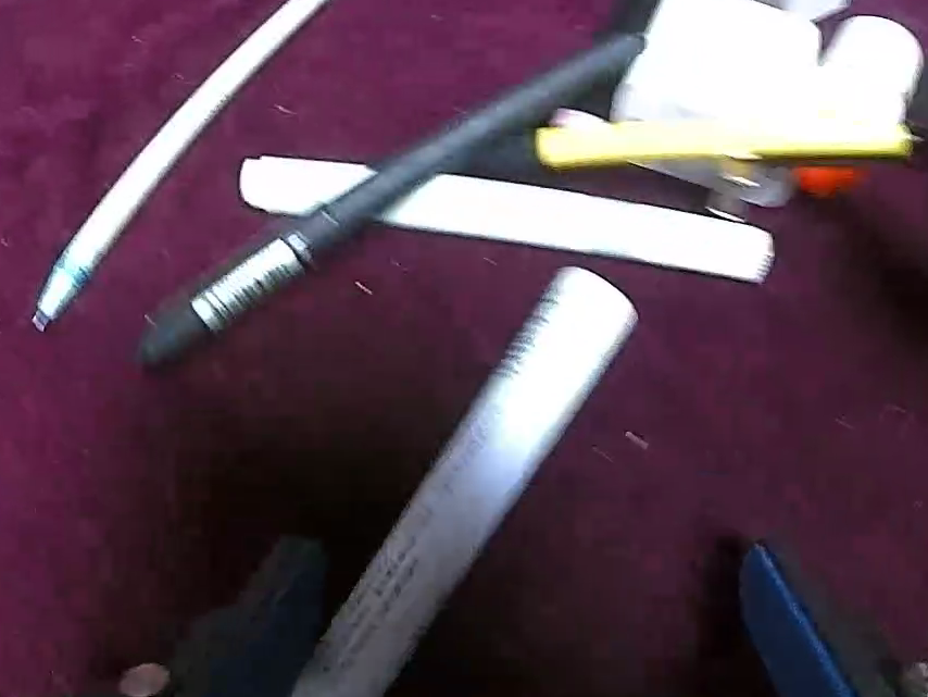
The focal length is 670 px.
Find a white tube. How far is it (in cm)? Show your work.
Location: (585, 321)
Endpoints: (371, 562), (440, 607)
Apparent span = √((440 − 371)² + (607 − 562)²) = 82 px
Physical span ≈ 1.5 cm
Distance from the camera = focal length × physical span ÷ apparent span = 670 × 1.5 ÷ 82 = 12.3 cm
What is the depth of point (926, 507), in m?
0.128
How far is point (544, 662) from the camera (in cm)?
11.3
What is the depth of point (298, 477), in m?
0.127
